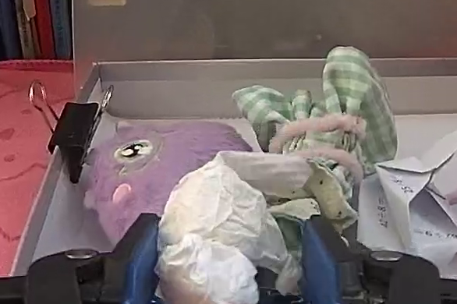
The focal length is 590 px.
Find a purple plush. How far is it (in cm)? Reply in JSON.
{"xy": [142, 168], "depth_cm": 20.9}
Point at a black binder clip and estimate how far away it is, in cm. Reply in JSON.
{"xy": [77, 133], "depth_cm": 23.3}
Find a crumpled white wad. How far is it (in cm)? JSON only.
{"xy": [216, 266], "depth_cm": 12.4}
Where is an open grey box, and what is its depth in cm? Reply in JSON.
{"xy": [60, 196], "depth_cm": 21.9}
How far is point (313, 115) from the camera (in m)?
0.226
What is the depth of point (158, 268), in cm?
12.3
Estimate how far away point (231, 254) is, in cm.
12.8
